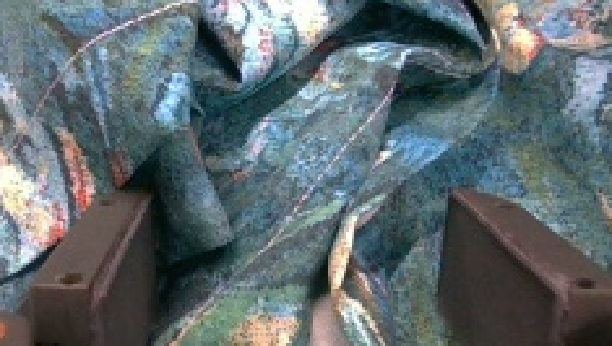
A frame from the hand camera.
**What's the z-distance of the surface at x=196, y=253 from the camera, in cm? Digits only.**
8.9

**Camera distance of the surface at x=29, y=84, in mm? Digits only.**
87

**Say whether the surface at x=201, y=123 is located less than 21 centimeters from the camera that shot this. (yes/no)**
yes

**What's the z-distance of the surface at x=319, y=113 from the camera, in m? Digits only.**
0.099

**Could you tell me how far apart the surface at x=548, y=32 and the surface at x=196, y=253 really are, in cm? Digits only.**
8.7

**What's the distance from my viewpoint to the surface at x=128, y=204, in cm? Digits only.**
8.2

